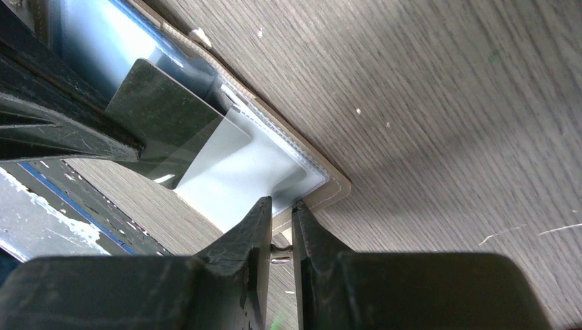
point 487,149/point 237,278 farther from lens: point 487,149
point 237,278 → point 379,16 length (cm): 8.1
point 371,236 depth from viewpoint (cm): 14.9
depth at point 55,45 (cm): 13.4
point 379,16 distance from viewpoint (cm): 8.8
